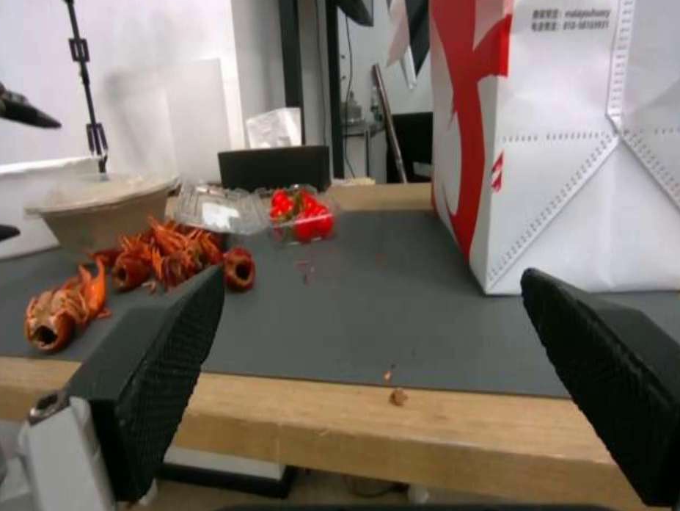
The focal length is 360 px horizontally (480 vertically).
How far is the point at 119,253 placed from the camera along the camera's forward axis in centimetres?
40.1

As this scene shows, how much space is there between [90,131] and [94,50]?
22.4 centimetres

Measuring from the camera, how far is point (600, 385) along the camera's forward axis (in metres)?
0.08

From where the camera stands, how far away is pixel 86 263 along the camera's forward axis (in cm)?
42.5

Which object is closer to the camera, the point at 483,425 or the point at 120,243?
the point at 483,425

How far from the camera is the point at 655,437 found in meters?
0.07

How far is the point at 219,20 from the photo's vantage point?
82.5 centimetres

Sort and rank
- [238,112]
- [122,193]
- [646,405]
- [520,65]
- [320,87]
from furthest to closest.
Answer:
[320,87] → [238,112] → [122,193] → [520,65] → [646,405]

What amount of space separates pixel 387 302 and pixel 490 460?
146mm

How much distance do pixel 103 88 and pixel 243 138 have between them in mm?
398

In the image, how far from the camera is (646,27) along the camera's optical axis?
24.9cm

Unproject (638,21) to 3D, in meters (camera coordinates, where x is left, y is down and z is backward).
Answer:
(-0.210, -0.124, -0.249)

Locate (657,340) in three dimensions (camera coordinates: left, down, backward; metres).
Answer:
(-0.070, 0.014, -0.077)

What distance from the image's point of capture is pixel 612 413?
80mm

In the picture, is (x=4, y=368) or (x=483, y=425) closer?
(x=483, y=425)

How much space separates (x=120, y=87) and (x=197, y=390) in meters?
0.93

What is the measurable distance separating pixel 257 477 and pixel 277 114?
0.85 meters

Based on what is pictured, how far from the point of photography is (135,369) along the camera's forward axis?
2.84 inches

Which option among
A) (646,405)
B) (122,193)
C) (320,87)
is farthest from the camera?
(320,87)

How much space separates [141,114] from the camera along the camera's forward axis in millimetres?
921

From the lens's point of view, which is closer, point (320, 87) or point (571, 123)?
point (571, 123)

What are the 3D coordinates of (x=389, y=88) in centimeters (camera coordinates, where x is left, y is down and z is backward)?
(-37.5, -94.2, -269.9)

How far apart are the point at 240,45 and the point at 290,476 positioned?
0.98 m
